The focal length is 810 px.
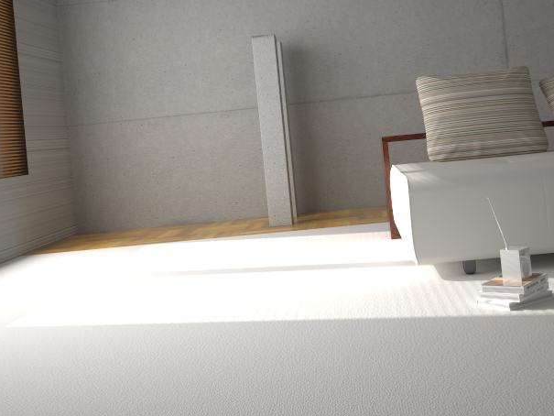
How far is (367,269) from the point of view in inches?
180

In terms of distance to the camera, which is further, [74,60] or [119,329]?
[74,60]

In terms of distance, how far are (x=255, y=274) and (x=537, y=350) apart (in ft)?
7.60

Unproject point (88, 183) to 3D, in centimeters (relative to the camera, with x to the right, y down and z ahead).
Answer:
(-190, -25, 829)

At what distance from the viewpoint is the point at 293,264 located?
199 inches

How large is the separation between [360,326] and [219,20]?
5.31 meters

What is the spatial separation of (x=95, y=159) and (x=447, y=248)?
5036 mm

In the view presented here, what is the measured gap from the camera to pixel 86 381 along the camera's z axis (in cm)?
299

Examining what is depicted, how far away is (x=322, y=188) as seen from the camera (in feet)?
26.5

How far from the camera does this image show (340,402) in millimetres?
2457

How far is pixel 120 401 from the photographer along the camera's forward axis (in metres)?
2.71

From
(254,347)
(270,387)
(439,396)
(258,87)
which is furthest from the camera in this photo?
(258,87)

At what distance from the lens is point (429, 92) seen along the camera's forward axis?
216 inches

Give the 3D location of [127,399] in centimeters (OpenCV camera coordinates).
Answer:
(-48, 61, 273)

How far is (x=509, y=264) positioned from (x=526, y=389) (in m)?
1.10

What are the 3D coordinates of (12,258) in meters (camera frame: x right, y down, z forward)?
(-2.15, 0.40, 6.80)

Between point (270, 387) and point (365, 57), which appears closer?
point (270, 387)

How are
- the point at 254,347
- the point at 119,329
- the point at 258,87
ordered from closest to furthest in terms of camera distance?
the point at 254,347
the point at 119,329
the point at 258,87

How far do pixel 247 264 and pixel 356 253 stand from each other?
70 cm

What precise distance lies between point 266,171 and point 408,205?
3.21 meters

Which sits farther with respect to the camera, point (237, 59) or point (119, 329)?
point (237, 59)

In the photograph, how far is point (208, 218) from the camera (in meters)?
8.20

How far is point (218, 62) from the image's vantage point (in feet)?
26.4
